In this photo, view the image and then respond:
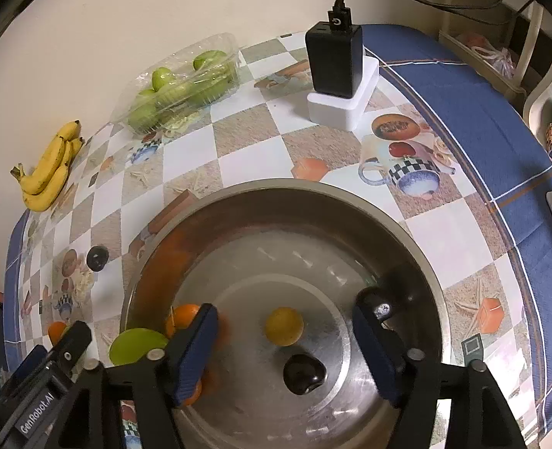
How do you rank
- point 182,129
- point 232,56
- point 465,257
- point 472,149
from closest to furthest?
1. point 465,257
2. point 472,149
3. point 232,56
4. point 182,129

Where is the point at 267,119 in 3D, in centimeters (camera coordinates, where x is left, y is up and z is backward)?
(1.0, 11.2, -23.5)

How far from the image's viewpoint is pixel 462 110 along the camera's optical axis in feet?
0.632

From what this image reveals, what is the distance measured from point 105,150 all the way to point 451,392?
0.473 m

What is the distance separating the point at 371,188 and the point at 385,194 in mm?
13

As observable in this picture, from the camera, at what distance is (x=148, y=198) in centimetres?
23.1

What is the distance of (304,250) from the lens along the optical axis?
0.170 m

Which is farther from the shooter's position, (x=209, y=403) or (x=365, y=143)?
(x=365, y=143)

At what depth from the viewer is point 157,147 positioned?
0.857 feet

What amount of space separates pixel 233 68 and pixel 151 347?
0.297 m

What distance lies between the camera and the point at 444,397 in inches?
1.95

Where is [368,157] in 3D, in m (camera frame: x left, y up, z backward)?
(-0.080, 0.061, -0.191)

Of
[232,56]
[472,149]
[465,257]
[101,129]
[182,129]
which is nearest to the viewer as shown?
[465,257]

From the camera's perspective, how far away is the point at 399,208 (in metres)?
0.168

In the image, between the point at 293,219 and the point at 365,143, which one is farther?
the point at 365,143

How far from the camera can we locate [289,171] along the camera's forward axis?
0.665 ft

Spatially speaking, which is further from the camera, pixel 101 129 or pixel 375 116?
pixel 101 129

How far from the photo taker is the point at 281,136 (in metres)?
0.222

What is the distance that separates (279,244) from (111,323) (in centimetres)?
19.5

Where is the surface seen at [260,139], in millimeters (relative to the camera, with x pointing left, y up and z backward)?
(16, 85, -225)

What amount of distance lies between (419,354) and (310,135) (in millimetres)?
201

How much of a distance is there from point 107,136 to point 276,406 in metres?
0.471

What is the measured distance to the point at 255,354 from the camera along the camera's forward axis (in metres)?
0.151
